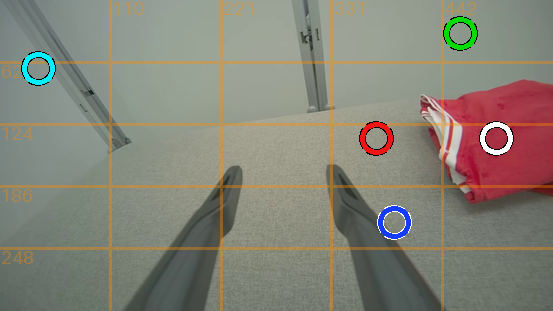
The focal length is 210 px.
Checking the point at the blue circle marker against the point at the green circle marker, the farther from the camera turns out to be the point at the green circle marker.
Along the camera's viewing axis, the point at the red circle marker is 344 millimeters out.
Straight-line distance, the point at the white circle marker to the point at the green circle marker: 612 millimeters.
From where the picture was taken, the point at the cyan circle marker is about 742 millimeters away.
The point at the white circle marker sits 215 millimeters from the camera.
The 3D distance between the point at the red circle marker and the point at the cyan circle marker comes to 1154 millimeters.
